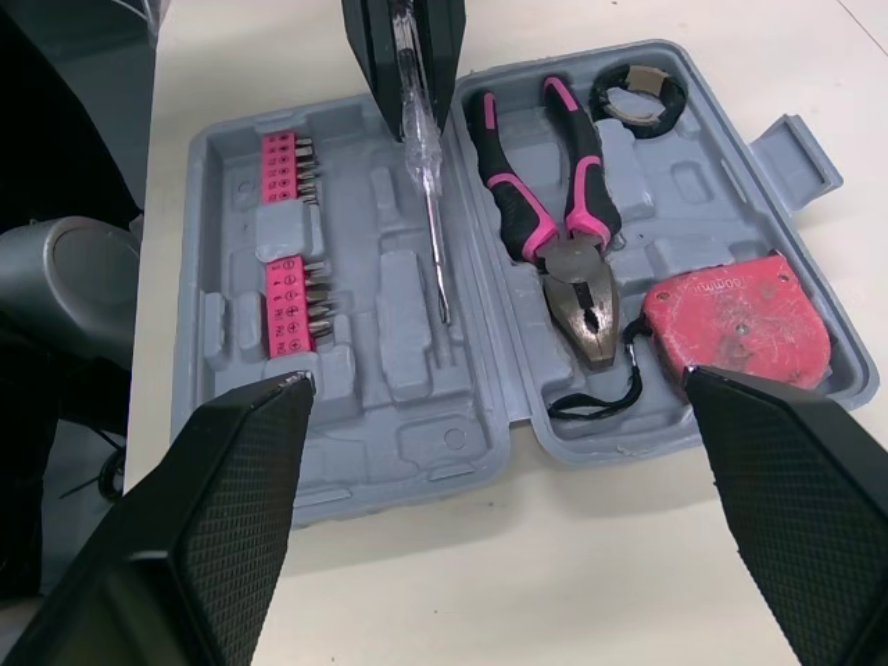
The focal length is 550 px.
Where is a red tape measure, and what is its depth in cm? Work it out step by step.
Location: (737, 319)
Edges: (661, 349), (821, 315)
Span in the image = sqrt((821 - 661)**2 + (349 - 315)**2) = 164 px
Real span ~ 6.0 cm
Distance = focal length * real span / span in the image = 550 * 6.0 / 164 = 20.1 cm
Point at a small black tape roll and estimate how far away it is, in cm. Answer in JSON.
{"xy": [638, 96], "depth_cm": 26.5}
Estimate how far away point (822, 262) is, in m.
0.24
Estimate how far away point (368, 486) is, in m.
0.20
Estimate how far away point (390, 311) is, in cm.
21.6
